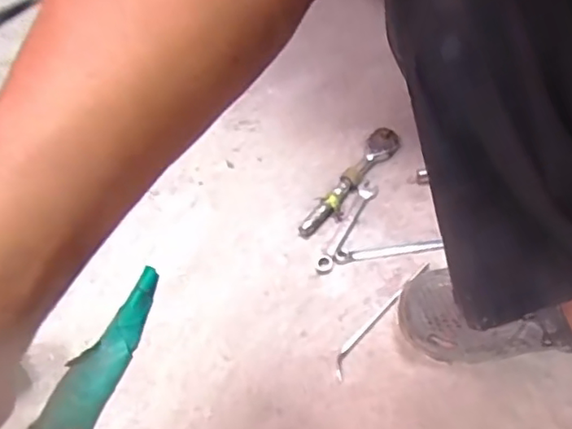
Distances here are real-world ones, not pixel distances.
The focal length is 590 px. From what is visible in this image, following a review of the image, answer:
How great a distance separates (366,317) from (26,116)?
0.459 meters

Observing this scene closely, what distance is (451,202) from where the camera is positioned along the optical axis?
0.370 m

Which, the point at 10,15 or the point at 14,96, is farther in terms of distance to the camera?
the point at 10,15

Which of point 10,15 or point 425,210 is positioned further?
point 10,15

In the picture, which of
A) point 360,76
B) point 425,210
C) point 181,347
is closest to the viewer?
point 181,347

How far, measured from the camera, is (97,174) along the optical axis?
22.7 cm

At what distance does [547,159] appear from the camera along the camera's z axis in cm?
30.4

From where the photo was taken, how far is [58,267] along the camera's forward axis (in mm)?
226

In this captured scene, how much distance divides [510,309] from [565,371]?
16.1cm

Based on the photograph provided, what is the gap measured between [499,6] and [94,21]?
6.51 inches

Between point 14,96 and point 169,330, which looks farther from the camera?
point 169,330

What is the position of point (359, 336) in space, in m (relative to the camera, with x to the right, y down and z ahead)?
(0.078, 0.129, 0.602)

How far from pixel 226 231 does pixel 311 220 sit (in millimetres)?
98

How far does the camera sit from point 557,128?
11.40 inches

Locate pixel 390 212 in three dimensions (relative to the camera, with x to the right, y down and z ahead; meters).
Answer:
(0.129, -0.001, 0.706)

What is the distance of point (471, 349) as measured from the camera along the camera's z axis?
545 millimetres

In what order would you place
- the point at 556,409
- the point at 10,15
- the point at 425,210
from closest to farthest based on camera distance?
the point at 556,409 → the point at 425,210 → the point at 10,15

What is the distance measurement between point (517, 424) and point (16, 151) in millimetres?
495

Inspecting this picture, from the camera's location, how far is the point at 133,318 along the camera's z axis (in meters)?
0.251

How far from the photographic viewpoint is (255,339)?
610mm

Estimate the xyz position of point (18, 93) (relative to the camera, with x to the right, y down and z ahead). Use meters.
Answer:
(-0.091, -0.041, 0.227)

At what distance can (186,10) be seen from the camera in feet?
0.795
